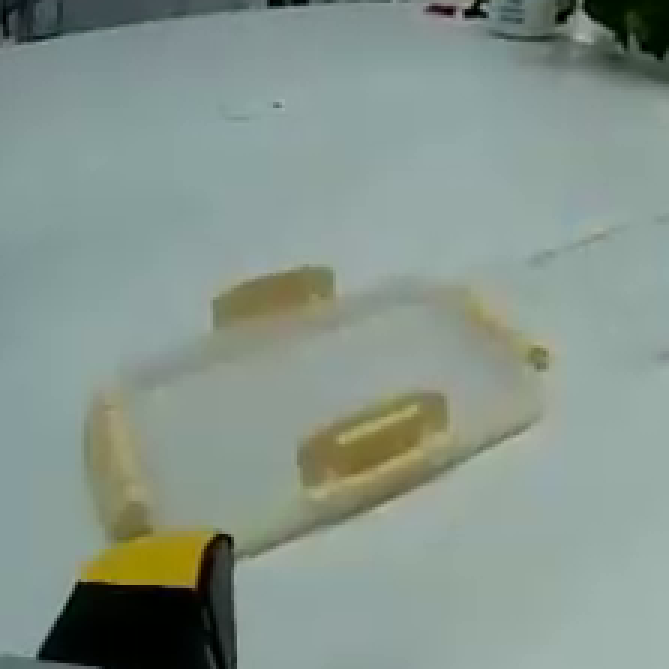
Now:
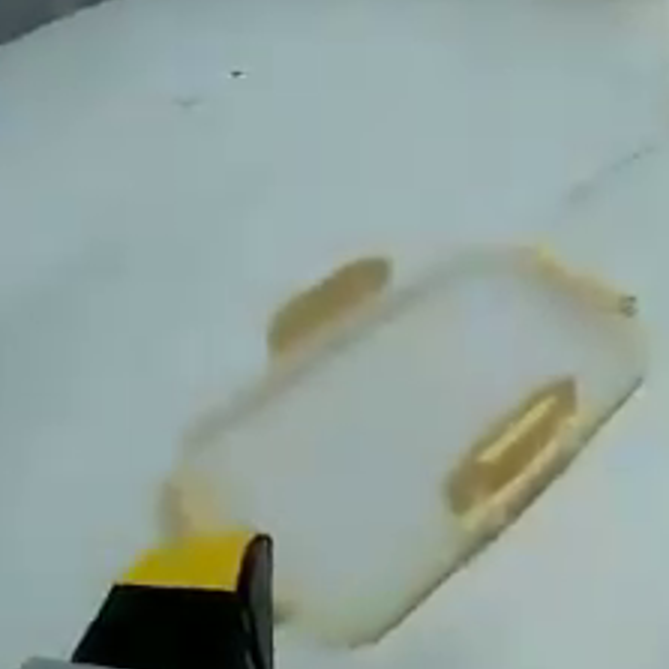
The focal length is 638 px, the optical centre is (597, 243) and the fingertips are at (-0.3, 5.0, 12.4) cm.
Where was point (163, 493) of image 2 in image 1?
[94, 408]
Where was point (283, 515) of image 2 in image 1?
[178, 459]
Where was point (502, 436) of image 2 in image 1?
[361, 425]
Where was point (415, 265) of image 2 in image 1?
[358, 282]
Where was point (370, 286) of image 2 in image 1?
[315, 292]
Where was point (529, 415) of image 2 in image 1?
[394, 415]
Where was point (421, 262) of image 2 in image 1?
[365, 280]
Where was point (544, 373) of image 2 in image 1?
[416, 384]
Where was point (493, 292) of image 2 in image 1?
[422, 320]
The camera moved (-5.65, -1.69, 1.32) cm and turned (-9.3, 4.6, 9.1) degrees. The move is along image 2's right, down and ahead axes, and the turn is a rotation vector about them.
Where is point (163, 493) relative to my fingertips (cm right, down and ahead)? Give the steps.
Match in image 1: (94, 408)
Lens distortion: too large to triangulate
Estimated depth ≈ 17.4 cm
Right of the camera ≈ -15.4 cm
Down from the camera ≈ 8.8 cm
From the fingertips = (right, down, depth) − fingertips = (-15.4, 8.8, 17.4) − (-0.3, 5.0, 12.4) = (-15.1, 3.8, 5.0) cm
Between the fingers? no
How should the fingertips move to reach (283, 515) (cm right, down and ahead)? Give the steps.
Match in image 1: (178, 459)
Lens distortion: too large to triangulate
Estimated depth ≈ 17.9 cm
Right of the camera ≈ -10.4 cm
Down from the camera ≈ 9.0 cm
From the fingertips = (right, down, depth) − fingertips = (-10.4, 9.0, 17.9) − (-0.3, 5.0, 12.4) = (-10.1, 4.0, 5.5) cm
Between the fingers? no
